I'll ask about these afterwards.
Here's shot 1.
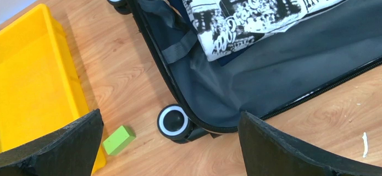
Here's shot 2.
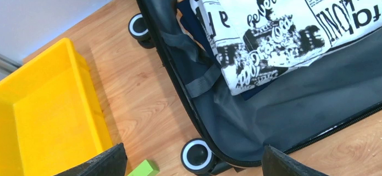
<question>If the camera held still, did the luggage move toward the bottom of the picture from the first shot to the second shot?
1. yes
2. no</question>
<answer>1</answer>
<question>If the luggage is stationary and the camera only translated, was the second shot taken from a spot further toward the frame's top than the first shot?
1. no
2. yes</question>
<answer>2</answer>
